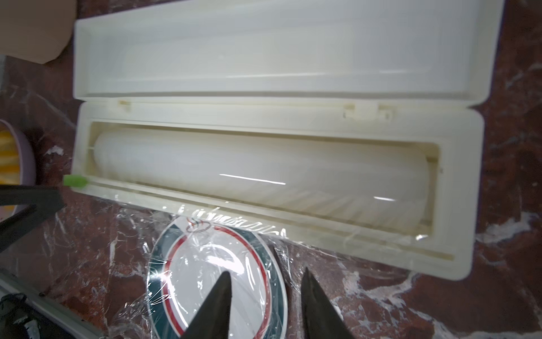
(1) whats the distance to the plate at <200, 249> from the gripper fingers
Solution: Close to 17.4cm.
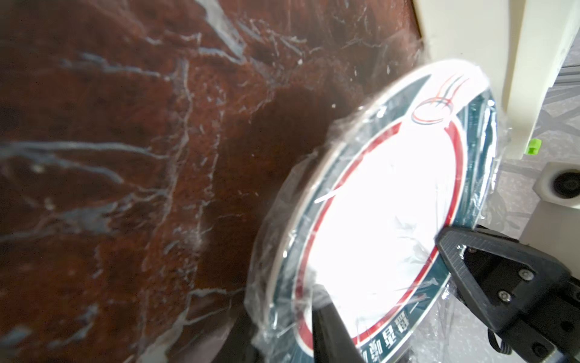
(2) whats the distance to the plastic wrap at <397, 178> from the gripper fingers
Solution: Close to 8.4cm.
